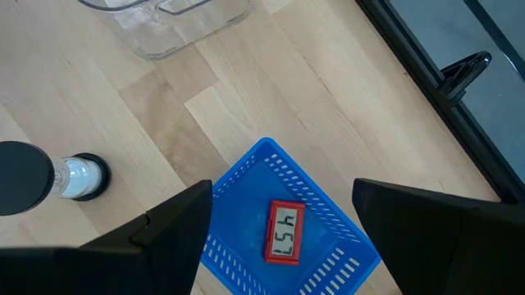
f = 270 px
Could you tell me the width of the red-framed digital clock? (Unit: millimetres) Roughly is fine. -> 35
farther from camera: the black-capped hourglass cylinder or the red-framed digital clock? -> red-framed digital clock
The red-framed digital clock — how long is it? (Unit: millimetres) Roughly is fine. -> 60
